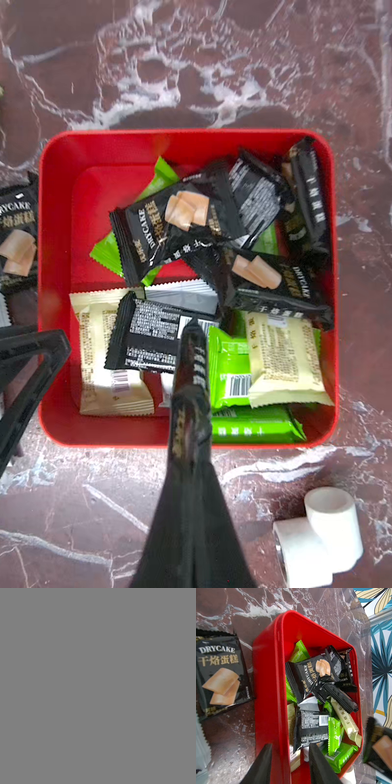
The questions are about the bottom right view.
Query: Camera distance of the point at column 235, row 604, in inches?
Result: 4.9 inches
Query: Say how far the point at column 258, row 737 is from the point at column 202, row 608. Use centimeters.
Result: 13.6 centimeters
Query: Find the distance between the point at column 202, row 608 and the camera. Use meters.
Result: 0.103 meters
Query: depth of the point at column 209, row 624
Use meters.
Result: 0.106 meters
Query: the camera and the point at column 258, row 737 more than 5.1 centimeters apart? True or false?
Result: True
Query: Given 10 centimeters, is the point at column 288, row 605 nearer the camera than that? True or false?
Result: False
